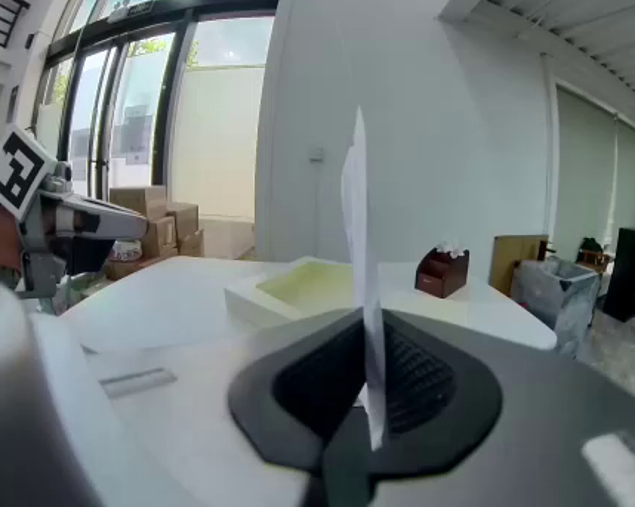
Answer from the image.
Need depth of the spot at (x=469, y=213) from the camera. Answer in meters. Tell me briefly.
About 1.32 m.
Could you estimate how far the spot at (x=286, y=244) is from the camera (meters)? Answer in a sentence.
I'd say 1.47 m.
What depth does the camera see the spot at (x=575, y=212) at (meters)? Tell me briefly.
Maybe 1.38 m.
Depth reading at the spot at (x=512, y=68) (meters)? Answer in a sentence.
I'd say 0.92 m.
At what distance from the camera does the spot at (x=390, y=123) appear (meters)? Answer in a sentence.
I'd say 1.18 m.
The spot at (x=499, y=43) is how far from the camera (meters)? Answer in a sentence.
The camera is 0.86 m from the spot at (x=499, y=43).
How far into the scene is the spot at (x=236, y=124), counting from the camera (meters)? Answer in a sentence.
That's 1.60 m.
